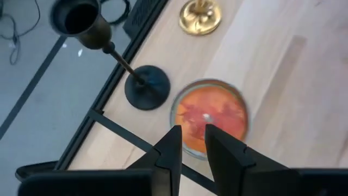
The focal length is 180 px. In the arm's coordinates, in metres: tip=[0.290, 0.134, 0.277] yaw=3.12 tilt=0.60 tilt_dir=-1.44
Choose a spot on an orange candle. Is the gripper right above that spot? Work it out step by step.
Orange candle: at (209, 115)
Where the gripper would land: (192, 135)
Gap right in the picture ≈ 0.017 m
Gap up in the picture ≈ 0.018 m
Picture right, in the arm's axes = (cos(yaw), sin(yaw)) = (cos(3.12), sin(3.12)) = (-1.000, 0.022)
Picture up, in the arm's axes = (-sin(yaw), cos(yaw)) = (-0.022, -1.000)
Move = gap right * picture right + gap up * picture up = 0.017 * (-1.000, 0.022) + 0.018 * (-0.022, -1.000) = (-0.017, -0.018) m
New position = tip + move = (0.290, 0.134) + (-0.017, -0.018) = (0.273, 0.116) m
Distance to move = sqrt((-0.017)^2 + (-0.018)^2) = 0.025 m
Lined up (within 0.02 m)? 0.025 >= 0.02, so no
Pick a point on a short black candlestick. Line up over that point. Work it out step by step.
Short black candlestick: at (142, 81)
Where the gripper would land: (192, 135)
Gap right in the picture ≈ -0.066 m
Gap up in the picture ≈ 0.074 m
Picture right, in the arm's axes = (cos(yaw), sin(yaw)) = (cos(3.12), sin(3.12)) = (-1.000, 0.022)
Picture up, in the arm's axes = (-sin(yaw), cos(yaw)) = (-0.022, -1.000)
Move = gap right * picture right + gap up * picture up = -0.066 * (-1.000, 0.022) + 0.074 * (-0.022, -1.000) = (0.064, -0.075) m
New position = tip + move = (0.290, 0.134) + (0.064, -0.075) = (0.354, 0.059) m
Distance to move = sqrt(0.064^2 + (-0.075)^2) = 0.099 m
Lined up to begin with (within 0.02 m)? 0.099 >= 0.02, so no
